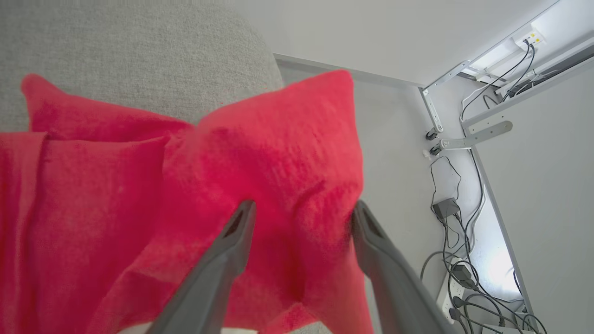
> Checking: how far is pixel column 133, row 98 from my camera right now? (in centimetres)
20.7 cm
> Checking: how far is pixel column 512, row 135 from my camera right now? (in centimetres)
72.0 cm
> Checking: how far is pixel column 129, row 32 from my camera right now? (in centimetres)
23.0 cm
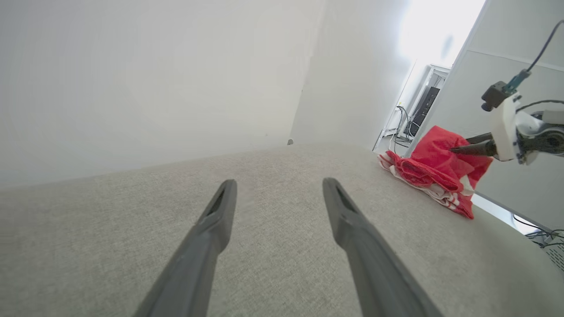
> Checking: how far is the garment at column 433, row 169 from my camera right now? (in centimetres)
37.6 cm
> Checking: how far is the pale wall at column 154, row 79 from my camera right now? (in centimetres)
37.6 cm
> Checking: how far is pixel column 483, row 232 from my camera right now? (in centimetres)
30.7 cm
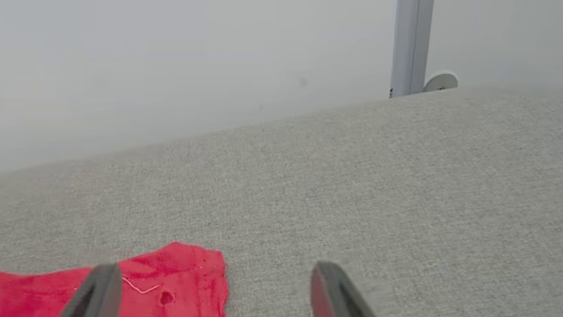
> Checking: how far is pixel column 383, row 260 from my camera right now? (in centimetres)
26.6 cm
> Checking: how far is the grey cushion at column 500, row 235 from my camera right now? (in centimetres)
27.8 cm
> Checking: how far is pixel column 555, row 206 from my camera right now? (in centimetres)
29.8 cm
